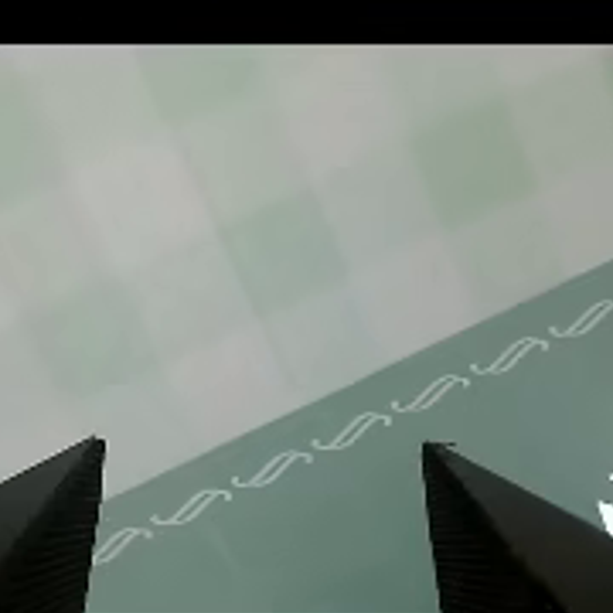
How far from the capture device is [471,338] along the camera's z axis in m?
0.326

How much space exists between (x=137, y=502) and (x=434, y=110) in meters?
0.187

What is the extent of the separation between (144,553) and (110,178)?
0.146 metres

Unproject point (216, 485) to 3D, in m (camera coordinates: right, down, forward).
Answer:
(-0.035, 0.070, 0.319)

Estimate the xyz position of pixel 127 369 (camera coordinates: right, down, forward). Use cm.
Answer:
(-6.7, 2.4, 30.6)

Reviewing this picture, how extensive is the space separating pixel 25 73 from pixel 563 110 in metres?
0.198

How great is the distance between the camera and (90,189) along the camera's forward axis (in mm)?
294

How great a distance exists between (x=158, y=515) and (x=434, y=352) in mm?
126

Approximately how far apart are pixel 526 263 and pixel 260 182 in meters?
0.109

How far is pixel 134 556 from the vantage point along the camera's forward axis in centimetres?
31.8

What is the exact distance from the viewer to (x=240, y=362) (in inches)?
12.30

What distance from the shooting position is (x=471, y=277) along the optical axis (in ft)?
1.055

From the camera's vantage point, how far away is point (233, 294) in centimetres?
30.8

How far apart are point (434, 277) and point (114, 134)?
0.429 feet

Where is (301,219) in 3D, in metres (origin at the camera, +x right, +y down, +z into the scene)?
(-0.002, -0.032, 0.308)

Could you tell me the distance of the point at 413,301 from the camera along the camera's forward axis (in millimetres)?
319

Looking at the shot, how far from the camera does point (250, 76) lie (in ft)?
0.975

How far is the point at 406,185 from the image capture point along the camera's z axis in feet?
1.023
